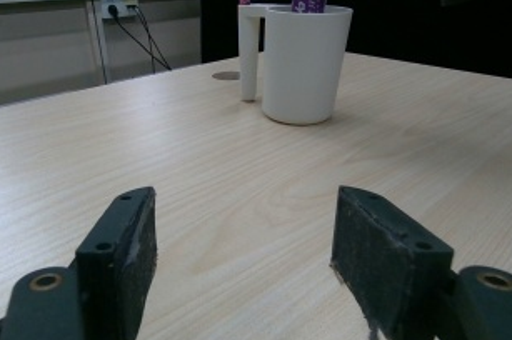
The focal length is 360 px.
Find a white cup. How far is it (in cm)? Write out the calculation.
Pixel: (306, 35)
Endpoints: (292, 124), (295, 14)
Size in the image = sqrt((295 - 292)^2 + (124 - 14)^2) = 110 px
Physical size: about 9.4 cm
Distance = focal length * physical size / size in the image = 360 * 9.4 / 110 = 30.8 cm
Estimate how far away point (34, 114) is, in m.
0.381
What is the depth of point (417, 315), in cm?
7.2
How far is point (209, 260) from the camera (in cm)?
18.8
